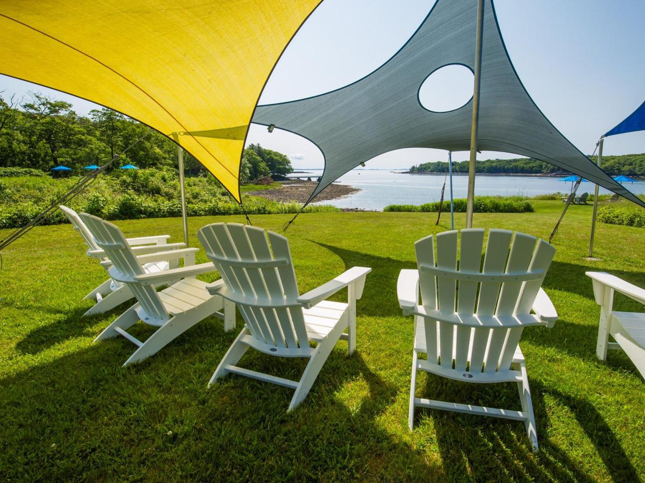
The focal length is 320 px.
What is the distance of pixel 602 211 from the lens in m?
9.95

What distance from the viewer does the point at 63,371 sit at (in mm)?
2436

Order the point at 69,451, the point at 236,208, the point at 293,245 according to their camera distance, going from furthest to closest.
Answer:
the point at 236,208 → the point at 293,245 → the point at 69,451

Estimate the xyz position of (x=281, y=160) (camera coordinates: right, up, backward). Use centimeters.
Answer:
(-546, 1127, -4473)

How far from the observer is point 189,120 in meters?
3.82

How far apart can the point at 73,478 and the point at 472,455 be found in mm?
1883

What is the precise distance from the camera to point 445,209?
12.8m

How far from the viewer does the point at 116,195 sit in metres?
11.6

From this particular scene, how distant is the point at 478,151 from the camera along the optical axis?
6.44 meters

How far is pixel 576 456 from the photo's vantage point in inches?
59.5

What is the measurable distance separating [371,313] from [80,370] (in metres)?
2.37

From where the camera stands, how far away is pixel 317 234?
7.85m

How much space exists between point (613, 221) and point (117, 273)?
12.4 metres

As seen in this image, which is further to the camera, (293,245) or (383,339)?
(293,245)

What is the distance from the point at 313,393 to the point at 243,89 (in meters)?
3.06

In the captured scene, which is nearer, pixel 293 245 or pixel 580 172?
pixel 580 172

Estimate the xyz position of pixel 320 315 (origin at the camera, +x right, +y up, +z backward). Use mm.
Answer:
(-1, -537, -2342)

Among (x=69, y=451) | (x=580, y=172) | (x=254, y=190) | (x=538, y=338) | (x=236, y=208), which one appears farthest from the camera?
(x=254, y=190)

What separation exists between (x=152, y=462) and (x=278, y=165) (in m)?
44.1

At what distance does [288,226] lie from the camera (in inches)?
344

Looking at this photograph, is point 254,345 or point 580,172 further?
point 580,172

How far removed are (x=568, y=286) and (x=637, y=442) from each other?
2.78 meters

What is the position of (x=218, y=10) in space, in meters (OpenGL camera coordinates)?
(-0.80, 1.81, -2.53)
